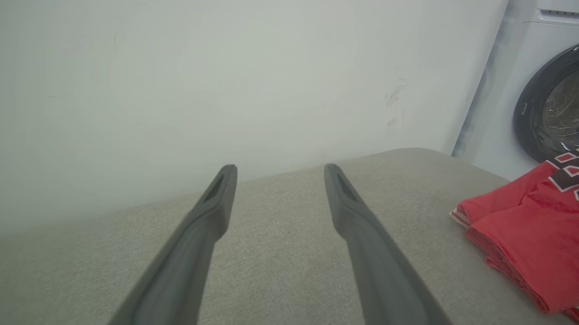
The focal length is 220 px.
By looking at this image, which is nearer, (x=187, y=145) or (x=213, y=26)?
(x=213, y=26)

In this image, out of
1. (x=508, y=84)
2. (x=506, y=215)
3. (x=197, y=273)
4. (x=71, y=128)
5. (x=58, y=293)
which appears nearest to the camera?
(x=197, y=273)

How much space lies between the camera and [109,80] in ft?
1.308

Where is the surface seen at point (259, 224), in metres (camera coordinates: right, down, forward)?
(-0.039, 0.098, 0.312)

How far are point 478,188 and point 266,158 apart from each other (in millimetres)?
468

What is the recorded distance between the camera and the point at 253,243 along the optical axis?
280 millimetres

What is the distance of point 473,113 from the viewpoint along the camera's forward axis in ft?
2.975

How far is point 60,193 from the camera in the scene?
431mm

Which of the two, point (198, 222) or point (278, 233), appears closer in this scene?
point (198, 222)

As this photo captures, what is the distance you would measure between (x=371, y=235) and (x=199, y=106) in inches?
19.07

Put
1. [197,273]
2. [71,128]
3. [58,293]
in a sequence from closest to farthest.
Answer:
[197,273] → [58,293] → [71,128]

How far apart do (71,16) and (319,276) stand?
0.538 metres

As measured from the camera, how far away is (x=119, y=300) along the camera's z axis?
210 millimetres

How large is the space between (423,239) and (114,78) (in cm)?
56.9

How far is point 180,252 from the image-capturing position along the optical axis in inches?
2.47

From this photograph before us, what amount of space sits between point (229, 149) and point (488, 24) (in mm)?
1044

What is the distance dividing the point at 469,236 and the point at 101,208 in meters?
0.674

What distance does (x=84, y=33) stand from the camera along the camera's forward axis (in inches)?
14.13

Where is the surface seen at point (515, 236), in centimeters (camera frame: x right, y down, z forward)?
(26.9, 9.7, 24.7)

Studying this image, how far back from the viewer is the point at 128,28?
1.255ft

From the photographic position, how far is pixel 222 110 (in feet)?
1.662

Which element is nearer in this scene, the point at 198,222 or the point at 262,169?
the point at 198,222

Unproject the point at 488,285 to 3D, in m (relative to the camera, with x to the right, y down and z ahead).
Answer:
(0.225, 0.147, 0.235)
